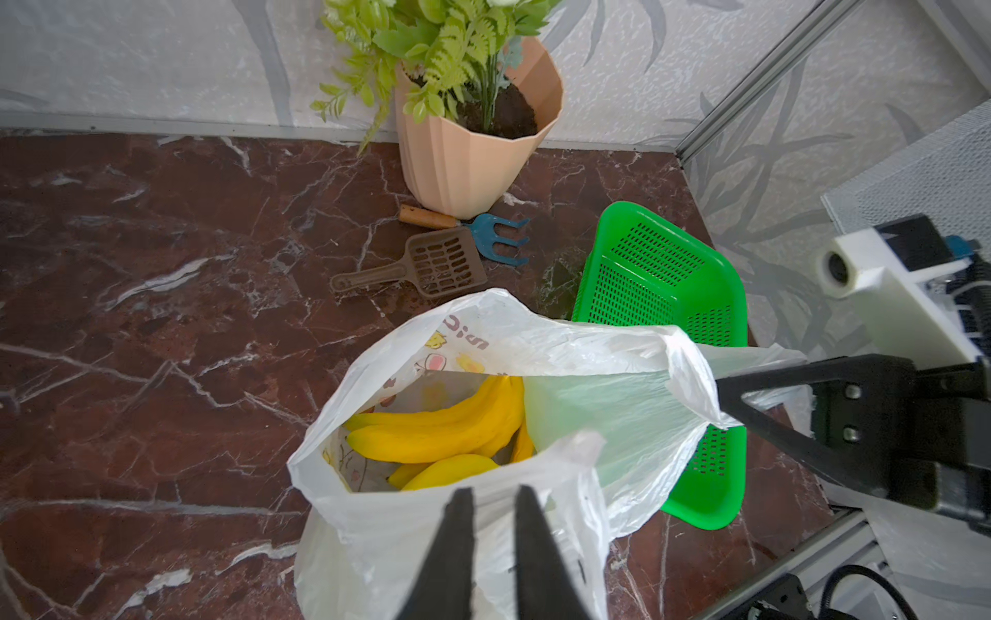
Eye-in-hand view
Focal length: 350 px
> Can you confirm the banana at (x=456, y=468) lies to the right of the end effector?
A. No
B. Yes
A
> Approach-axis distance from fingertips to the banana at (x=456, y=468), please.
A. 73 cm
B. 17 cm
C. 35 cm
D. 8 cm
B
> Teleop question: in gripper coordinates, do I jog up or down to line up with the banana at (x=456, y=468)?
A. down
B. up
A
